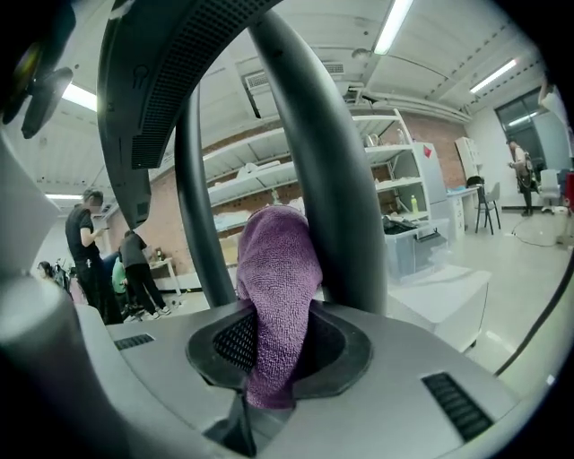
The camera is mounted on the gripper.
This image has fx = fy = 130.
The camera depth at point (x=163, y=245) is 2.27m.
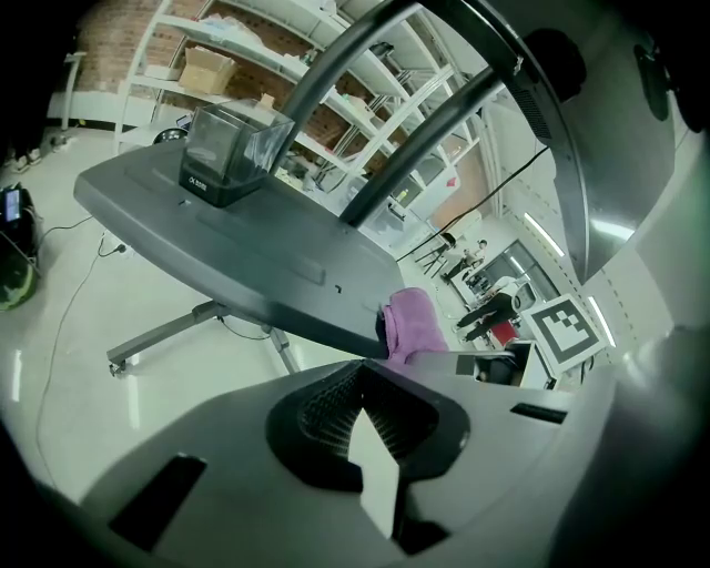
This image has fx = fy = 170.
The camera depth at point (x=429, y=312) is 0.20m.
